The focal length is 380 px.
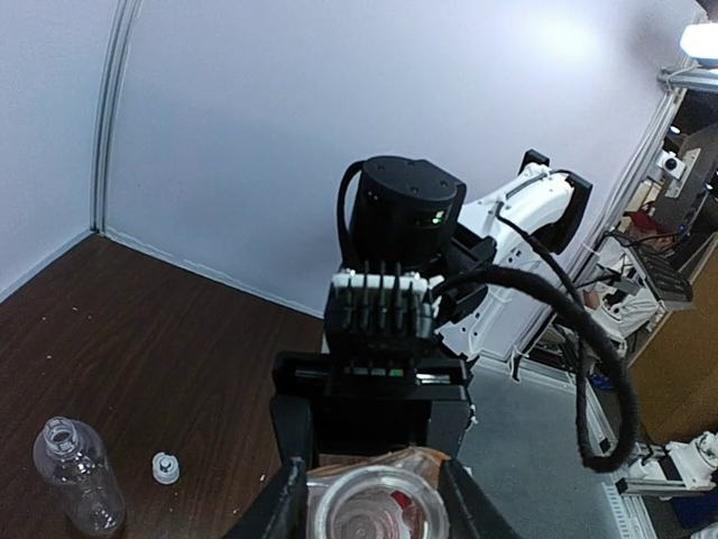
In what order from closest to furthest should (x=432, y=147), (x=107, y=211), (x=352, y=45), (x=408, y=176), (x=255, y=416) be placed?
(x=408, y=176), (x=255, y=416), (x=352, y=45), (x=432, y=147), (x=107, y=211)

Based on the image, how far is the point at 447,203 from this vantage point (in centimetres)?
20.0

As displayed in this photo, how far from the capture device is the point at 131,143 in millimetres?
636

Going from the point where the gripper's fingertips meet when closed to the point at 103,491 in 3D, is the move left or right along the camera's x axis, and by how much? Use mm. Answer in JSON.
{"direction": "left", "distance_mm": 236}

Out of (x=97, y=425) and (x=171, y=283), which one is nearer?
(x=97, y=425)

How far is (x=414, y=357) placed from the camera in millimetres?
140

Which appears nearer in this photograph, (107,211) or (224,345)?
(224,345)

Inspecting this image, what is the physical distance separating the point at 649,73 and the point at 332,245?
28.20 inches

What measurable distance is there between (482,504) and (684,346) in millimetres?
2963

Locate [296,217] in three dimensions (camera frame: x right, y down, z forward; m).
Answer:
(-0.137, -0.121, 0.700)

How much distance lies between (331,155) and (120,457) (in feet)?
1.871

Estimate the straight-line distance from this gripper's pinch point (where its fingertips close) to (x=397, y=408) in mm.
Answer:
79

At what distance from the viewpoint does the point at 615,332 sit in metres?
1.185

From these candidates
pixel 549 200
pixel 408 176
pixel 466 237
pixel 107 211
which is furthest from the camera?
pixel 107 211

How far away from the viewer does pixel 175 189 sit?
2.240 feet

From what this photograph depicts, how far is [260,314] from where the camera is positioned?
0.681 m

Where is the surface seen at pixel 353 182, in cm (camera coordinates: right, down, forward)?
(-2.7, -17.5, 65.5)

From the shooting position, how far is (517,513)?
0.489 m

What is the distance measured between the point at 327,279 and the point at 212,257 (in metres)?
0.250

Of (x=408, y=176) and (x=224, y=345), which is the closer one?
(x=408, y=176)

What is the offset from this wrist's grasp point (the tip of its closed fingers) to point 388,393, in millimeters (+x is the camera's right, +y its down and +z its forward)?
(8, -1, 76)

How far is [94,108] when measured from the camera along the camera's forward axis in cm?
55.7

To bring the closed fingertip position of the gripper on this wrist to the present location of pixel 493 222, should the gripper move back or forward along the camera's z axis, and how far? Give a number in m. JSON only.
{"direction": "forward", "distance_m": 0.233}

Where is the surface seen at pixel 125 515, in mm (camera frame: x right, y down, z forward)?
(-271, 260, 303)

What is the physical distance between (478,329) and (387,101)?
1.306 feet

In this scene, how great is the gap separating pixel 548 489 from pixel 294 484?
2.170 ft

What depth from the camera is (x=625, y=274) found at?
709 millimetres
